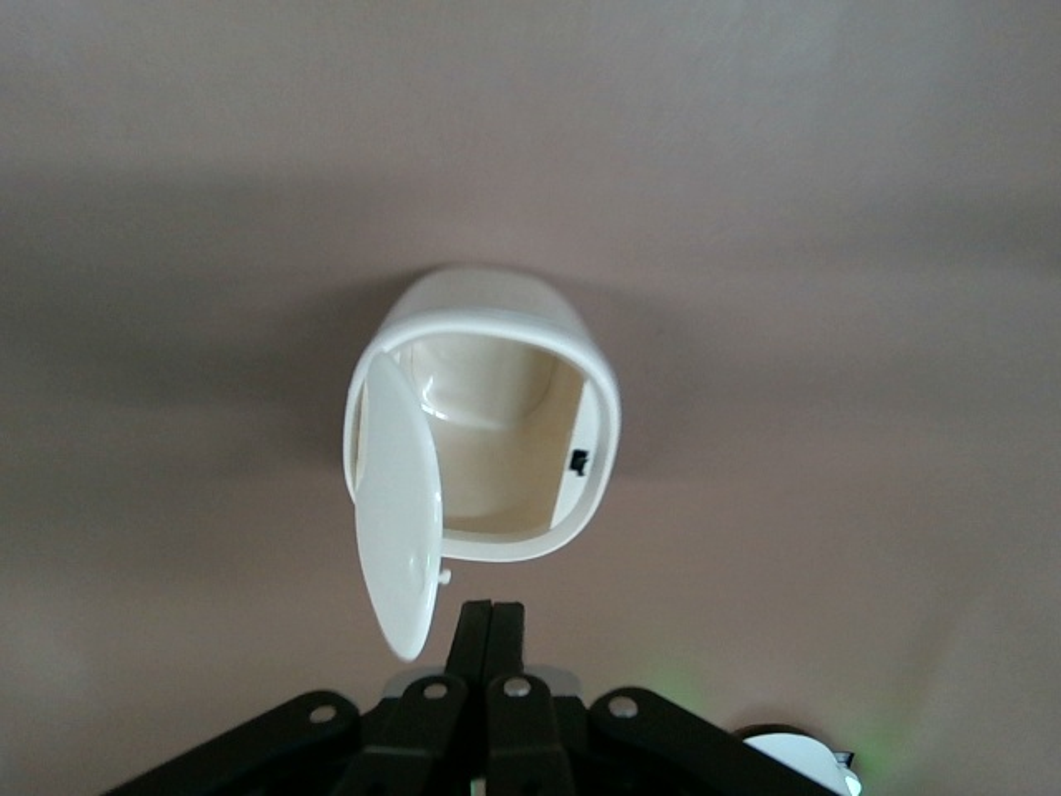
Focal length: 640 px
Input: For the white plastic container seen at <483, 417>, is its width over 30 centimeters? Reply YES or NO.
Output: NO
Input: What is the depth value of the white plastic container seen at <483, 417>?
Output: Roughly 43.8 centimeters
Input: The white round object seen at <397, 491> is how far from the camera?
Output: Roughly 26.8 centimeters
